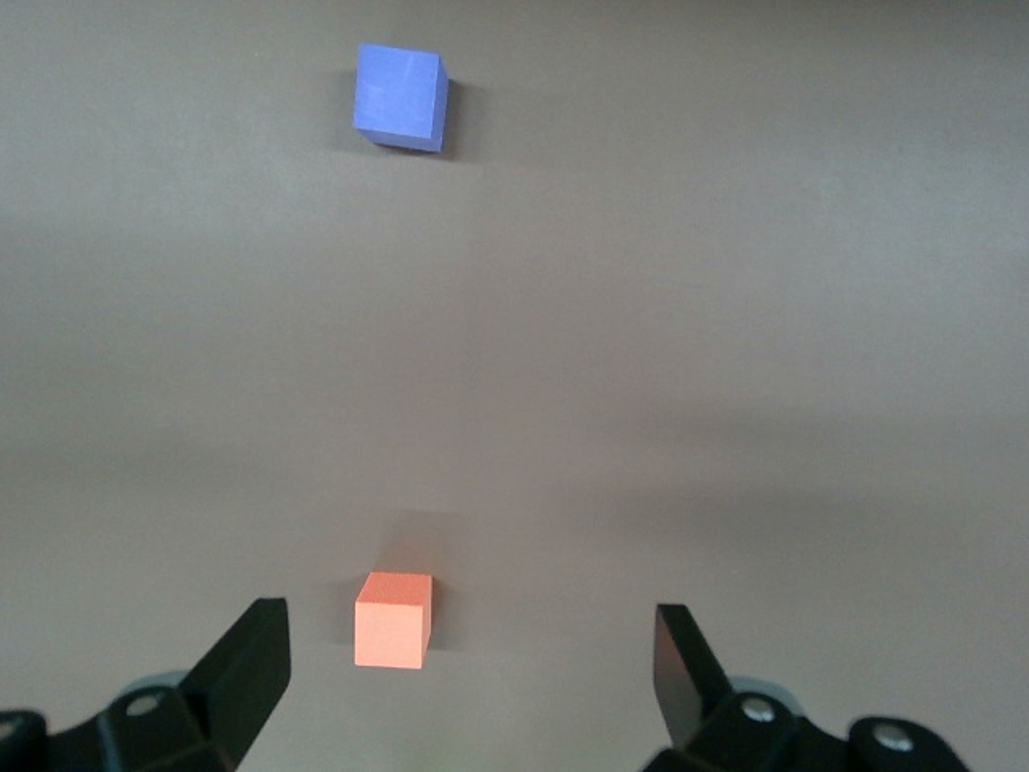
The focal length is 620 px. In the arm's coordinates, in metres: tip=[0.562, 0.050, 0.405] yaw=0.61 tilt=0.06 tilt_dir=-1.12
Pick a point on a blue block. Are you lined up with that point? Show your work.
Blue block: at (402, 84)
Spot straight below the gripper: (506, 377)
Offset right in the picture ≈ -0.071 m
Offset up in the picture ≈ 0.232 m
Picture right, in the arm's axes = (cos(yaw), sin(yaw)) = (cos(0.61), sin(0.61)) = (0.820, 0.573)
Picture up, in the arm's axes = (-sin(yaw), cos(yaw)) = (-0.573, 0.820)
Move = offset right · picture right + offset up · picture up = -0.071 · (0.820, 0.573) + 0.232 · (-0.573, 0.820) = (-0.191, 0.150) m
Goal = tip + move = (0.562, 0.050) + (-0.191, 0.150) = (0.371, 0.200) m
Length of the move = √((-0.191)² + 0.150²) = 0.243 m
Lined up (within 0.02 m)? 0.243 ≥ 0.02, so no
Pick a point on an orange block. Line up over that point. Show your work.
Orange block: at (394, 602)
Spot straight below the gripper: (506, 377)
Offset right in the picture ≈ -0.103 m
Offset up in the picture ≈ -0.196 m
Picture right, in the arm's axes = (cos(yaw), sin(yaw)) = (cos(0.61), sin(0.61)) = (0.820, 0.573)
Picture up, in the arm's axes = (-sin(yaw), cos(yaw)) = (-0.573, 0.820)
Move = offset right · picture right + offset up · picture up = -0.103 · (0.820, 0.573) + (-0.196) · (-0.573, 0.820) = (0.028, -0.220) m
Goal = tip + move = (0.562, 0.050) + (0.028, -0.220) = (0.590, -0.170) m
Length of the move = √(0.028² + (-0.220)²) = 0.222 m
Lined up before the move (within 0.02 m)? 0.222 ≥ 0.02, so no
